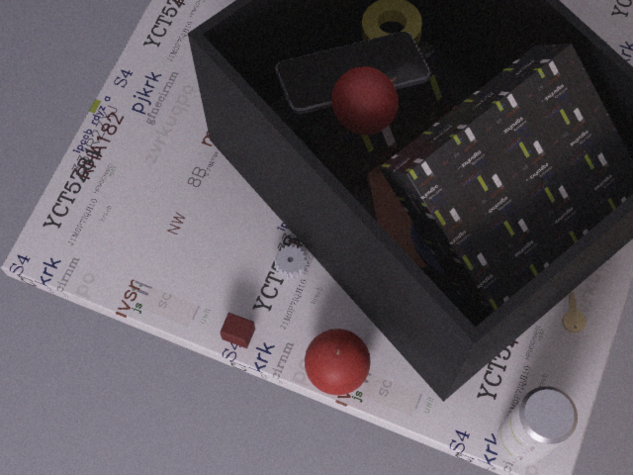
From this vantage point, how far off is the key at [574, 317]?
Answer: Close to 1071 mm.
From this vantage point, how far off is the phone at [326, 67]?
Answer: Close to 1052 mm.
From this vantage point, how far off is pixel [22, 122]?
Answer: Close to 2124 mm.
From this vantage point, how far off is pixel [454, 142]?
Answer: Close to 896 mm.
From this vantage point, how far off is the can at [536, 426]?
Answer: Close to 896 mm.
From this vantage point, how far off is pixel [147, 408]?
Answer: Close to 1894 mm.
